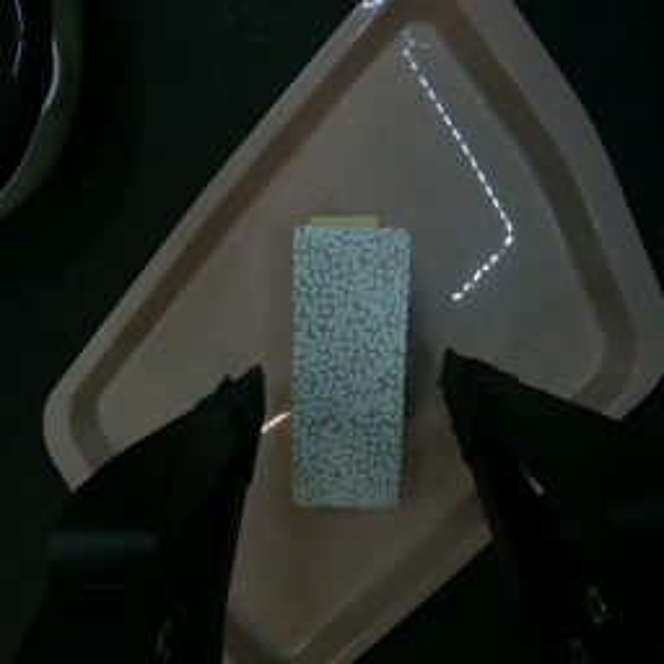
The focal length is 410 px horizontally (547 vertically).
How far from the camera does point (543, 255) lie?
16.6 cm

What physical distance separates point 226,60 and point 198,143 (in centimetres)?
2.7

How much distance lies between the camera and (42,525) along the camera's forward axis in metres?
0.196

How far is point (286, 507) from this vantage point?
186 mm

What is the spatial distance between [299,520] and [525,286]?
0.409ft

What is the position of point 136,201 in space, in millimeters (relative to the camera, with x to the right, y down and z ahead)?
(-84, -41, 172)

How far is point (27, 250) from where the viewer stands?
0.585 ft

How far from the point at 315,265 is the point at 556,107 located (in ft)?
0.326

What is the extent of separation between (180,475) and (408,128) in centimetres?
13.2

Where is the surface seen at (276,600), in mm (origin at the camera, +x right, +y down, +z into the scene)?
(-27, 96, 191)

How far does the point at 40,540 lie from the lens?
19.7cm

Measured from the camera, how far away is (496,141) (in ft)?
0.532

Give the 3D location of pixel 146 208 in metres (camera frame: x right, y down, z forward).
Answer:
(-0.080, -0.039, 0.172)

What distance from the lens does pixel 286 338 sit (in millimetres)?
176

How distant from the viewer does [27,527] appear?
0.196 m

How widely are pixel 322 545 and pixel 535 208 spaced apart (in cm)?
14.3

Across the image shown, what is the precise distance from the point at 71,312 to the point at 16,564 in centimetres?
10.2

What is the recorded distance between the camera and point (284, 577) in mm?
190
